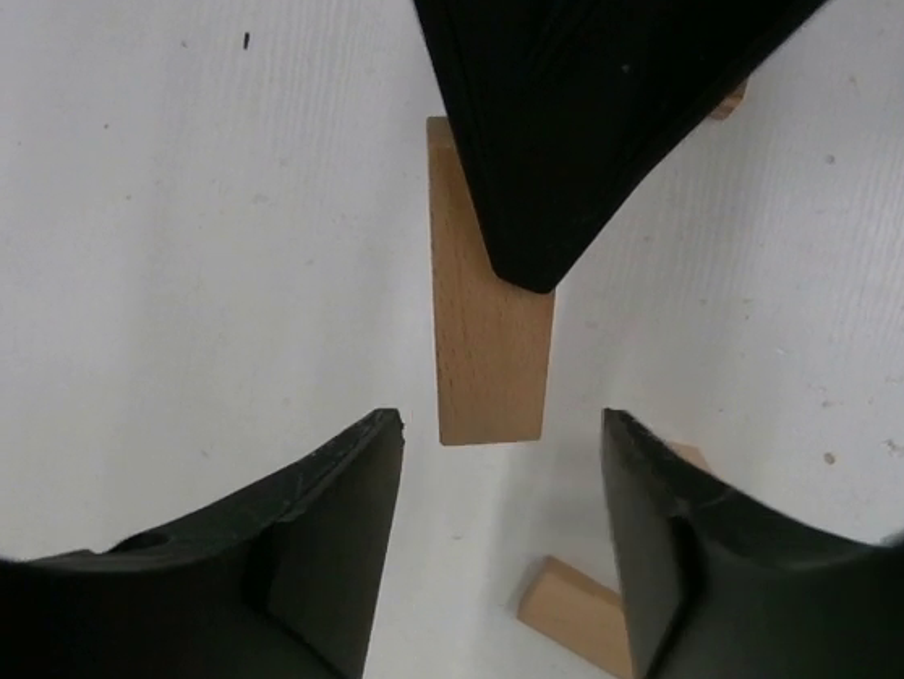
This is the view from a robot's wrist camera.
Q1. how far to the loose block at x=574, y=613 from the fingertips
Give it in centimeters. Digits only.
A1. 17.3

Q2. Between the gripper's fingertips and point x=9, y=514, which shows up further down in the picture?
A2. point x=9, y=514

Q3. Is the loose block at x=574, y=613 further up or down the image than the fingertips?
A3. down

